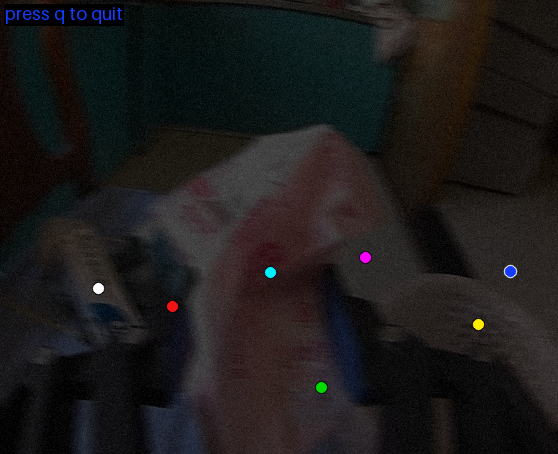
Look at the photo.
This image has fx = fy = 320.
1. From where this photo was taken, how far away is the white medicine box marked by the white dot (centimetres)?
27.0
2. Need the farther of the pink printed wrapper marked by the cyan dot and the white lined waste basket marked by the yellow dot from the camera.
white lined waste basket
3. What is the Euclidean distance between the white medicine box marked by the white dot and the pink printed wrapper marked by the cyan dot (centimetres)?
24.0
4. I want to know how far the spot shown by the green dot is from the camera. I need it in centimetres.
10.1
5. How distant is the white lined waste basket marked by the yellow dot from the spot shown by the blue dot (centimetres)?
108.3
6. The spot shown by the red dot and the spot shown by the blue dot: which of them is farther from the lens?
spot shown by the blue dot
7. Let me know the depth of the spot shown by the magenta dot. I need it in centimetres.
110.9
